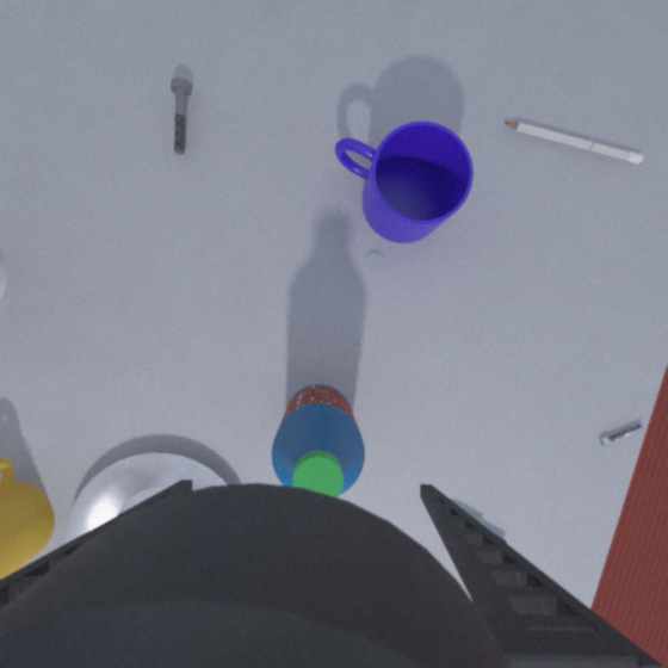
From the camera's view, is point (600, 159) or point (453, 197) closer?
point (453, 197)

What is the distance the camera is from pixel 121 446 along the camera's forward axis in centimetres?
41.8

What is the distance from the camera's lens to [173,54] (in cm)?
41.2

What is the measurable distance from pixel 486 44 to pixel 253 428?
0.45 metres

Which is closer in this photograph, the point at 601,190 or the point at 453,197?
the point at 453,197

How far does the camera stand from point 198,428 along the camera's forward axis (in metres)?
0.42

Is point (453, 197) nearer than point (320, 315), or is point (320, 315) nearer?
point (453, 197)

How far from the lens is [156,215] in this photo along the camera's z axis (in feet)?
1.36

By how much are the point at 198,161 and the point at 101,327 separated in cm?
18.9

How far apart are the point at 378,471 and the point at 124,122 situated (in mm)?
428

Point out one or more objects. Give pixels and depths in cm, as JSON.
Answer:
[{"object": "bolt", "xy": [180, 111], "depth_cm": 40.0}, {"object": "bottle", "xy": [317, 441], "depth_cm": 27.3}, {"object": "pencil", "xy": [576, 142], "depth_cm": 41.9}, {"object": "mug", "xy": [410, 179], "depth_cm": 41.8}]

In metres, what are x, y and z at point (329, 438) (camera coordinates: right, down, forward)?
(-0.003, 0.069, 0.278)

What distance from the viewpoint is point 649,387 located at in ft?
1.43

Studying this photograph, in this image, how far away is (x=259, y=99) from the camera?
41.6cm

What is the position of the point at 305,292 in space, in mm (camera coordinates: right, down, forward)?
(-28, -41, 421)

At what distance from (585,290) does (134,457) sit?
0.48 m

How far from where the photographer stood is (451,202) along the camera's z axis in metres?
0.39

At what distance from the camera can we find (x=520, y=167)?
0.43m
